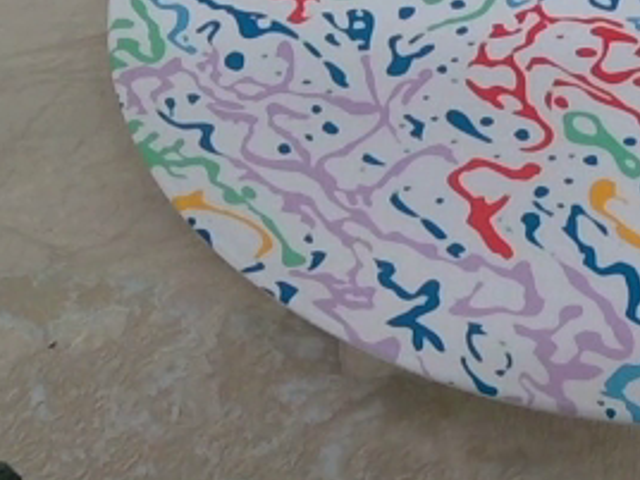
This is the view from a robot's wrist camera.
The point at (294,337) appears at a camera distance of 18.0 cm.
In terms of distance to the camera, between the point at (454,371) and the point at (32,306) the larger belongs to the point at (32,306).
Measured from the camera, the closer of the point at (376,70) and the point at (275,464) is the point at (275,464).
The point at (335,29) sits 21.7 cm from the camera.
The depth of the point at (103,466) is 17.3 cm.
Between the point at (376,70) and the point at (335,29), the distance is 1.7 cm.
